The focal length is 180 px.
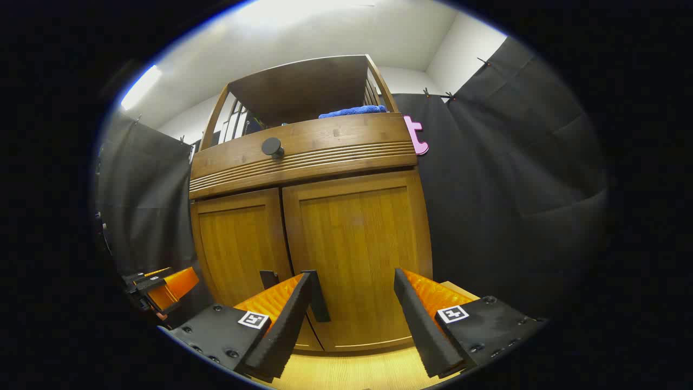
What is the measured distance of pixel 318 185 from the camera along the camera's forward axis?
315 mm

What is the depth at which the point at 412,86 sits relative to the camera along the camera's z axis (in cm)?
101.3

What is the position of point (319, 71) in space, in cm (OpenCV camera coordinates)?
(-11.0, -56.4, 49.0)

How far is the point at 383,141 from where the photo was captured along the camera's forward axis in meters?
0.320

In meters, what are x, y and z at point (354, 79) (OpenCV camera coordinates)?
(0.029, -0.564, 0.556)

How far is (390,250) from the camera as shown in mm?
297

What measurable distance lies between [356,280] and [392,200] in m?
0.183

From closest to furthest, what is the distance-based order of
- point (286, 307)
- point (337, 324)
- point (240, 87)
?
1. point (286, 307)
2. point (337, 324)
3. point (240, 87)

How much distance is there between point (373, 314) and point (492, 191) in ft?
3.077

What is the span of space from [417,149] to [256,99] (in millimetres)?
887

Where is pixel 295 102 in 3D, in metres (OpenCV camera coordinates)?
(-0.238, -0.504, 0.658)

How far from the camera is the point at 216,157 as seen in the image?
32.3 cm

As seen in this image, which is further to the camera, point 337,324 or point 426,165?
point 426,165

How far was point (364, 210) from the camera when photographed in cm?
30.8

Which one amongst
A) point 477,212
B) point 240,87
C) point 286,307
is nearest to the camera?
point 286,307

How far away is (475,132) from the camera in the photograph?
76.5 cm

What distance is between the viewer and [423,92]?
99.7cm

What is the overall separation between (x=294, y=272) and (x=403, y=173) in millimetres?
304

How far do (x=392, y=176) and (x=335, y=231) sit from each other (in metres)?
0.155

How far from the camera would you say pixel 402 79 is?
1036mm

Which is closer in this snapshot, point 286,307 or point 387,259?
point 286,307

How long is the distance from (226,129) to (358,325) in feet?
2.699

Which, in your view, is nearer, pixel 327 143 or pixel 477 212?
pixel 327 143
